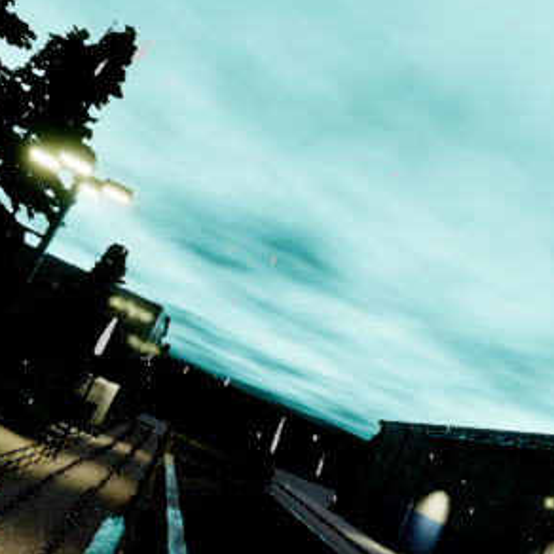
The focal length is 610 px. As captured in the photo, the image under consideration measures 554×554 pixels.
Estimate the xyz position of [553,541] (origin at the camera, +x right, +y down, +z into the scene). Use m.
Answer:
(21.81, 21.03, 42.79)

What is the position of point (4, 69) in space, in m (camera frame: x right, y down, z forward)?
(-5.64, -4.24, 14.89)

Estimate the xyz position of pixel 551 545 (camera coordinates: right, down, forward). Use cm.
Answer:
(2167, 2134, 4280)

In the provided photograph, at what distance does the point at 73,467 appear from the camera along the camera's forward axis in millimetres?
35873

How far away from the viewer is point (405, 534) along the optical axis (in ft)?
220

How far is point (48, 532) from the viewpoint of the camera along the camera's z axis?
2089 centimetres

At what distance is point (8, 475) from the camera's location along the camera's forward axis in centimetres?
2798

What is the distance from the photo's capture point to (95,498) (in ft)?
97.4

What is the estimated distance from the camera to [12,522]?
20.5 metres

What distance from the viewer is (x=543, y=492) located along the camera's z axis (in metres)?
47.1

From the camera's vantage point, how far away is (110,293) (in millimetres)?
46909

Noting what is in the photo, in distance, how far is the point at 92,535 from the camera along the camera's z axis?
2283cm

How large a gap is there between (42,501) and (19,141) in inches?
538

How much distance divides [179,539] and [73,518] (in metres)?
19.6
